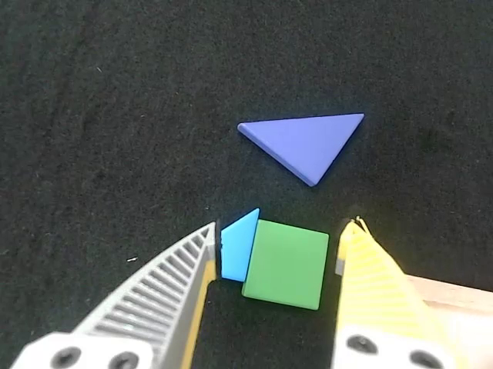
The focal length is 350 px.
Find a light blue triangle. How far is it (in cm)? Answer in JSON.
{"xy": [239, 247], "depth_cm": 15.5}
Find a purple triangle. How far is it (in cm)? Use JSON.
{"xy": [306, 142], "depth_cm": 17.0}
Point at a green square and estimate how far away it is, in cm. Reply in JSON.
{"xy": [286, 264], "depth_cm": 15.7}
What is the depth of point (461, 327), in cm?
17.2
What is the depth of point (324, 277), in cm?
16.7
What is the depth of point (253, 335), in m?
0.158
